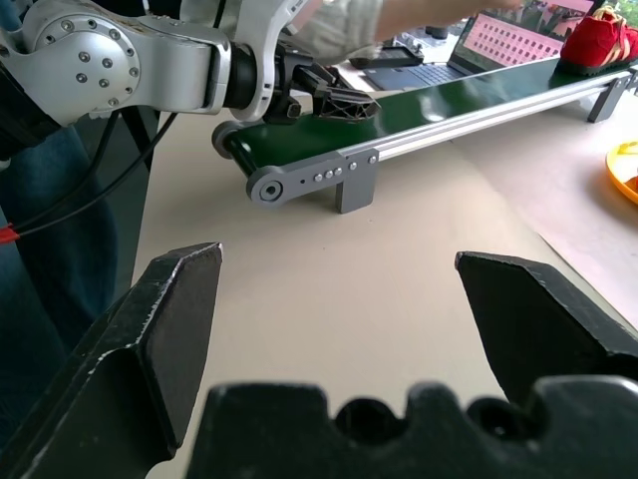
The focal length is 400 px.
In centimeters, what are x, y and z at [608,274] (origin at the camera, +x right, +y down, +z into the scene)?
(26.8, 3.2, 35.6)

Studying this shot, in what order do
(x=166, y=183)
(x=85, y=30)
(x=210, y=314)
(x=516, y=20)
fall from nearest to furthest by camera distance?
(x=210, y=314)
(x=85, y=30)
(x=166, y=183)
(x=516, y=20)

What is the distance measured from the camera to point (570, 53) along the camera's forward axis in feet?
1.82

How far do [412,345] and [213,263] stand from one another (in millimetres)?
230

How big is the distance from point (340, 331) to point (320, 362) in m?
0.03

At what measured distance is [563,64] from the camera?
1.876ft

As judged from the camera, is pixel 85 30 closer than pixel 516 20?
Yes

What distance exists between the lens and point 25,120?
0.734 feet

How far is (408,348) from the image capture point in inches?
11.45

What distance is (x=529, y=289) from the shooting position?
0.246ft

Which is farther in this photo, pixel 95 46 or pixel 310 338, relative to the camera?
pixel 310 338

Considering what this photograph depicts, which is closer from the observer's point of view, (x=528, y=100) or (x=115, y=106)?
(x=115, y=106)

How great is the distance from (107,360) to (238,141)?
1.115 feet

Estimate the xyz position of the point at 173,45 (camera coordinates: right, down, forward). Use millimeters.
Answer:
(-85, -118, 239)

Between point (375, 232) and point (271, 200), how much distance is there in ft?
0.36

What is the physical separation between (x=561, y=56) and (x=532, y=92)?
0.12 metres

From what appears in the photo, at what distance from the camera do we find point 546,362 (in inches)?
2.75

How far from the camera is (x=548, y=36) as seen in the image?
2.442 ft

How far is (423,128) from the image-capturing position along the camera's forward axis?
0.42m

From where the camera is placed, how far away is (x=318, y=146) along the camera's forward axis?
0.38m

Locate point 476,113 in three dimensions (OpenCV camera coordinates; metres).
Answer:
(0.190, -0.148, 0.461)

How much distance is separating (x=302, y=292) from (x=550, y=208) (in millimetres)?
301

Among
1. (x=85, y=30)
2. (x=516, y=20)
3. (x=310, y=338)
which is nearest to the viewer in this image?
(x=85, y=30)
